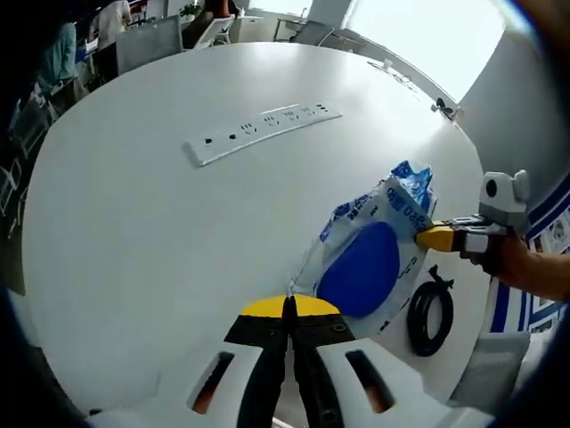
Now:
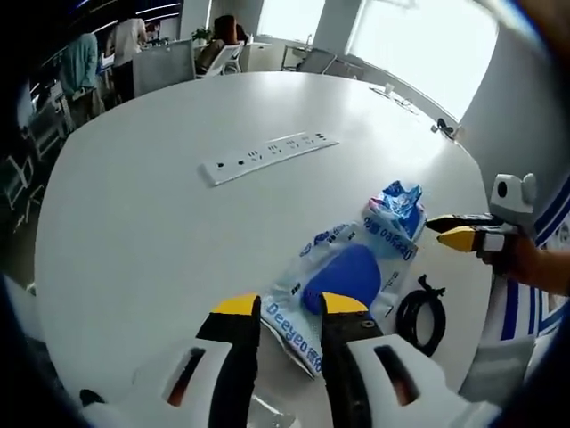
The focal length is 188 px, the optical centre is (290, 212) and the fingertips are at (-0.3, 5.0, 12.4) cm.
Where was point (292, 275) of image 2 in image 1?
[310, 263]
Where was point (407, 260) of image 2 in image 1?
[422, 247]
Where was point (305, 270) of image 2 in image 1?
[322, 257]
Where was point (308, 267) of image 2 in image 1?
[326, 252]
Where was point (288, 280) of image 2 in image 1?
[305, 270]
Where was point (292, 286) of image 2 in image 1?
[308, 277]
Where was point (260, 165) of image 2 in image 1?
[254, 140]
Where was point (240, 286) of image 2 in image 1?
[250, 278]
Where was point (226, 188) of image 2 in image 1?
[217, 167]
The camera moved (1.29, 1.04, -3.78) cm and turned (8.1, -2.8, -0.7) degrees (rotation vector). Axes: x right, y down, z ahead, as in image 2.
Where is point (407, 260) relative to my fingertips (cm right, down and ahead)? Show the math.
Same point in image 1: (422, 247)
Lens distortion: too large to triangulate
Estimated depth ≈ 21.7 cm
Right of the camera ≈ 16.2 cm
Down from the camera ≈ 6.6 cm
Offset = (right, down, depth) − fingertips = (16.2, 6.6, 21.7) − (-0.3, 5.0, 12.4) = (16.5, 1.6, 9.3) cm
Would the fingertips close on that exact spot? no
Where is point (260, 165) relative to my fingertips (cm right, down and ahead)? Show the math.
Same point in image 1: (254, 140)
Lens distortion: small
Without the rotation = (254, 140) rotated by (-8.1, 2.8, 0.7) degrees = (265, 169)
Parallax in x = 265 − 260 = 5 px, too small to triangulate
Estimated depth ≈ 29.8 cm
Right of the camera ≈ -4.8 cm
Down from the camera ≈ -7.8 cm
Offset = (right, down, depth) − fingertips = (-4.8, -7.8, 29.8) − (-0.3, 5.0, 12.4) = (-4.5, -12.8, 17.4) cm
Would the fingertips close on that exact spot? no
